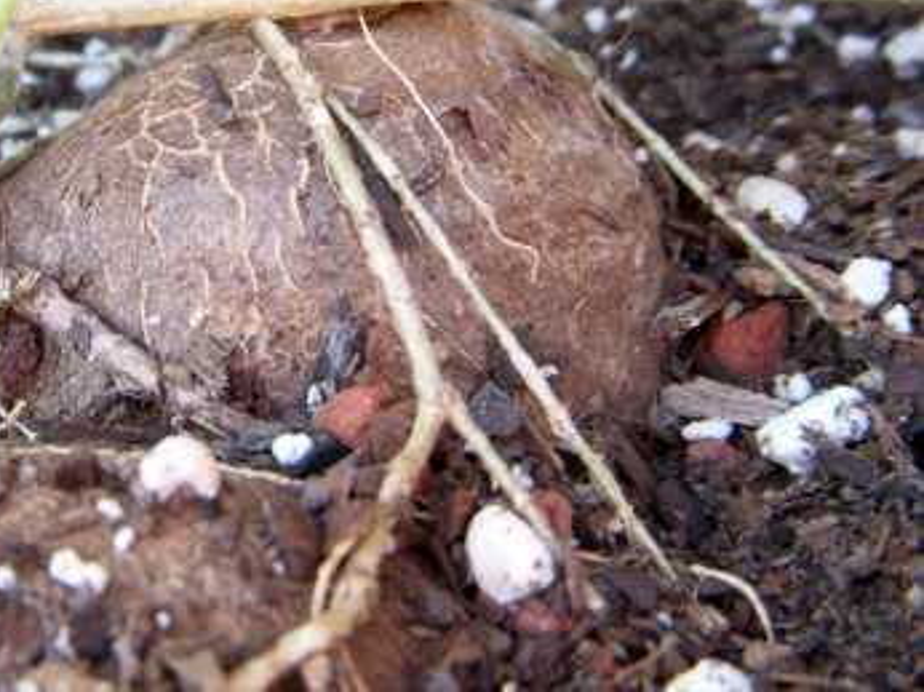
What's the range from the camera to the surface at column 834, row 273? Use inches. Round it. 7 inches, roughly.
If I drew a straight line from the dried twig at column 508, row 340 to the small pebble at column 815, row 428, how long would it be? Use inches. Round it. Around 1 inch.
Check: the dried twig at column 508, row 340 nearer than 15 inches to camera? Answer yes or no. Yes
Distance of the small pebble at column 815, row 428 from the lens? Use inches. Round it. The camera is 7 inches from the small pebble at column 815, row 428.
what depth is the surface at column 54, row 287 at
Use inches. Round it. Close to 7 inches.
